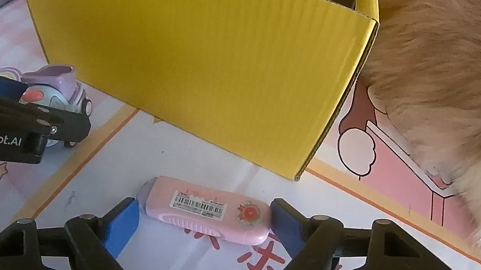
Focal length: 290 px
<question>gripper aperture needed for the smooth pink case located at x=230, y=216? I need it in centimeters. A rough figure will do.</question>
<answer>It measures about 2 centimeters.</answer>
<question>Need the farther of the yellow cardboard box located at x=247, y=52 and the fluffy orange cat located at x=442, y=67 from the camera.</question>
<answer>The fluffy orange cat is deeper.</answer>
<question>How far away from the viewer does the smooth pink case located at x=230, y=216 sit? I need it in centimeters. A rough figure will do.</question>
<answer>Looks like 14 centimeters.</answer>
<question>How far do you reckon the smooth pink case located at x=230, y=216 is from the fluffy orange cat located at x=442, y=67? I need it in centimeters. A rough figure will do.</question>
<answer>Around 21 centimeters, point to point.</answer>
